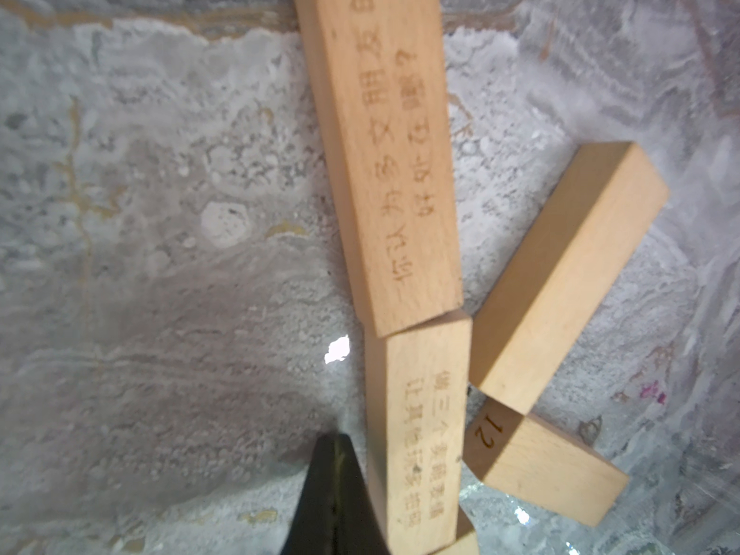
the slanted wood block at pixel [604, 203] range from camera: 8.6cm
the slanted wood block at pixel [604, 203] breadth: 2.8cm
